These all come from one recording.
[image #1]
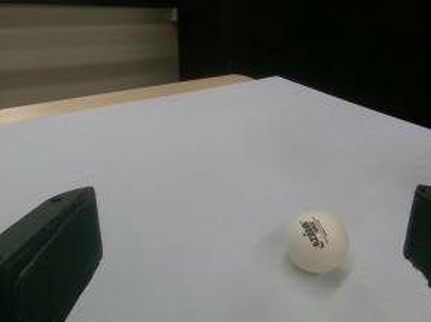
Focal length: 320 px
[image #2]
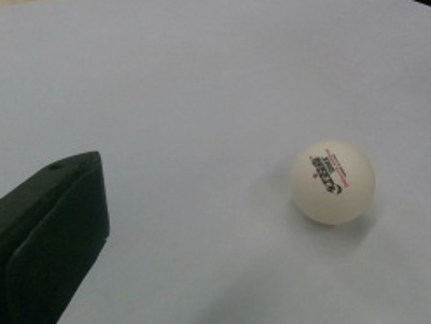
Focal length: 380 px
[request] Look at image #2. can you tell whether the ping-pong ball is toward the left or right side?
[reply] right
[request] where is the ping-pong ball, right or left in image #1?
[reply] right
